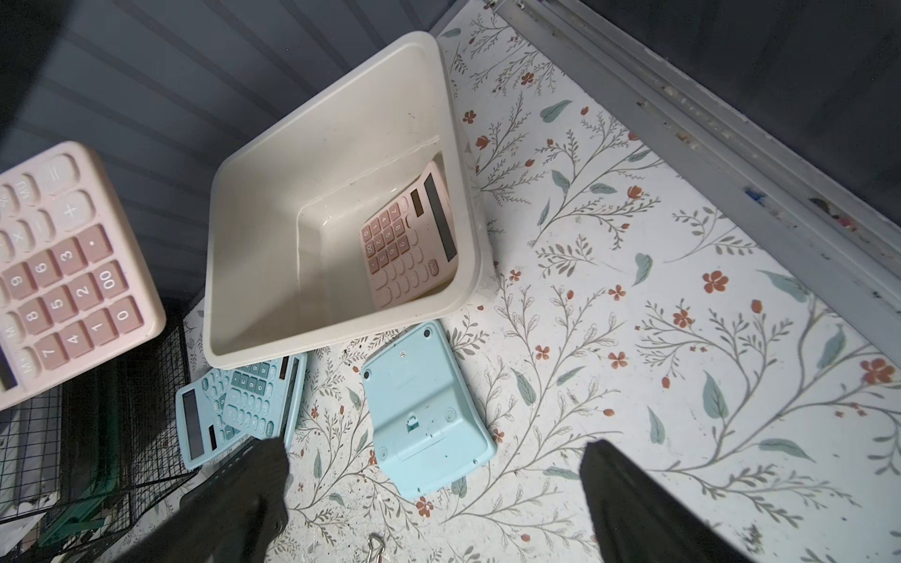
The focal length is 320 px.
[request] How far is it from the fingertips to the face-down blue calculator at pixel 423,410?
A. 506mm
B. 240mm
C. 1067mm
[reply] B.
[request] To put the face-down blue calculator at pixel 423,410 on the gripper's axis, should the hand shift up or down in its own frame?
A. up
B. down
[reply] B.
